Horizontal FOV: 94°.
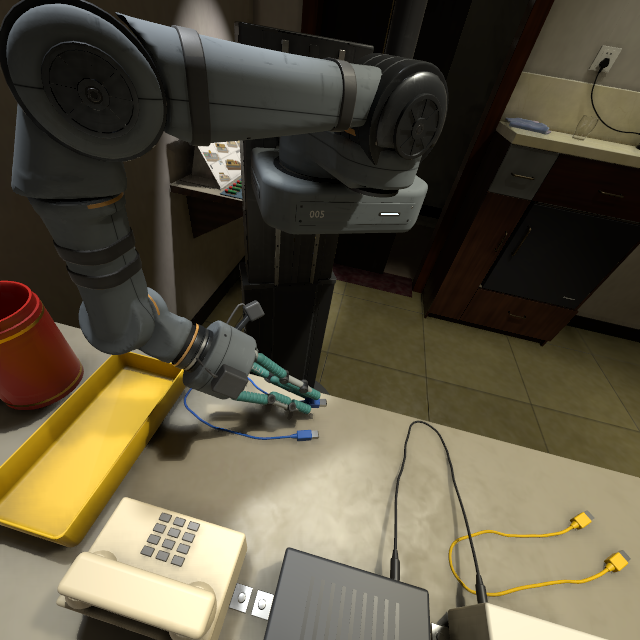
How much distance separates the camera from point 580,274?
67.26 inches

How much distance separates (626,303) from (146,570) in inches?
118.17

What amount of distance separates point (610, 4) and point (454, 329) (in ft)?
5.520

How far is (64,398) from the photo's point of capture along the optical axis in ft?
1.723

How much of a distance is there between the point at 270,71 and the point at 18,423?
630 millimetres

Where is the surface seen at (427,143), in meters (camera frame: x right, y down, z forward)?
(0.122, -0.200, 0.339)

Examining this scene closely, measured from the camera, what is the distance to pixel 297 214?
1.535 feet

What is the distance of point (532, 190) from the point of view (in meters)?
1.493

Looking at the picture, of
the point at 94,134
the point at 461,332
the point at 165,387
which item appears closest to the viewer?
the point at 94,134

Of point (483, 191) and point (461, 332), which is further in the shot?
point (461, 332)

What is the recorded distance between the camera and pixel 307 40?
489 millimetres

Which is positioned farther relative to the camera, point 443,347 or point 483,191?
point 443,347

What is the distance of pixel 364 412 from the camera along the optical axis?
582 mm

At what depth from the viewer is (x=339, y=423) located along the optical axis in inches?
21.97

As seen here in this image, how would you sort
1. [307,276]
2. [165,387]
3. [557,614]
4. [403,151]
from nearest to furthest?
1. [403,151]
2. [557,614]
3. [165,387]
4. [307,276]

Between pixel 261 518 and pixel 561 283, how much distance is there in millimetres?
2076

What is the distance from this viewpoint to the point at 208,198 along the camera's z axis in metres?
1.253

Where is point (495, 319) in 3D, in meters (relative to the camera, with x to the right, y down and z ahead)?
(1.185, -0.003, 2.019)

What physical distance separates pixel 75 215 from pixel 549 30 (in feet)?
6.932

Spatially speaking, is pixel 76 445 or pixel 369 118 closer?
pixel 369 118

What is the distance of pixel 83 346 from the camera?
60.9 centimetres

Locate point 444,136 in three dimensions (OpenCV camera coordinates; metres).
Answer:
(1.273, -1.876, 3.058)

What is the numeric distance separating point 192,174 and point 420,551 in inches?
60.26
